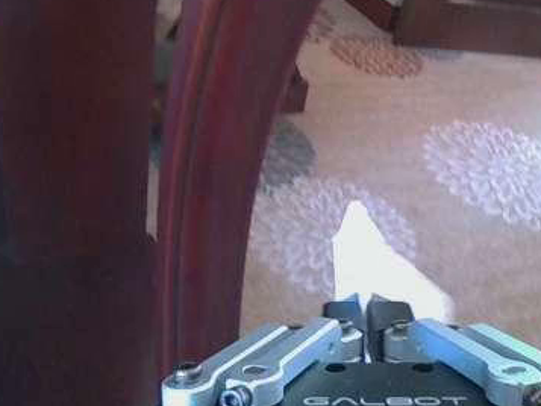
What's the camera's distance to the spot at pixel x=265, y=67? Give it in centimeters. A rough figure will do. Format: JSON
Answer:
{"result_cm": 36}
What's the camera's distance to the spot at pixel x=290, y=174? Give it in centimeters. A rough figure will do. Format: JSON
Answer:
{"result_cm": 125}
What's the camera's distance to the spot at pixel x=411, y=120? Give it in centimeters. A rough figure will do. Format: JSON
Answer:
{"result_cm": 150}
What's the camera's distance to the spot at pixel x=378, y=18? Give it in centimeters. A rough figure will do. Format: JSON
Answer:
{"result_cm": 200}
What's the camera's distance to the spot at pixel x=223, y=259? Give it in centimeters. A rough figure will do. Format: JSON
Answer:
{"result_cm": 50}
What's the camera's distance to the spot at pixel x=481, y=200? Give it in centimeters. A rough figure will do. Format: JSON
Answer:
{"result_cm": 127}
